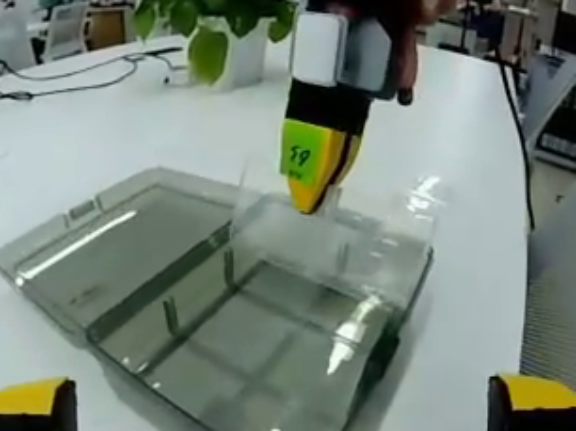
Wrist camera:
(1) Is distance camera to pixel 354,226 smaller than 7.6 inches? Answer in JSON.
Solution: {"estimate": false}
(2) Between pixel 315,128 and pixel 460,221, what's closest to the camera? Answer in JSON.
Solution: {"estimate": "pixel 315,128"}
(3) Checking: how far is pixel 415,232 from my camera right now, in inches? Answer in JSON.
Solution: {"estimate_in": 12.6}
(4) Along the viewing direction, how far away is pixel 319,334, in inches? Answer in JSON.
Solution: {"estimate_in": 8.7}
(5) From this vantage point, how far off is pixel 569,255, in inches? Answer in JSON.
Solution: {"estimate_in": 10.4}
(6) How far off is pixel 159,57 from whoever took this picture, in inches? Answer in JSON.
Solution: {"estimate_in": 35.4}
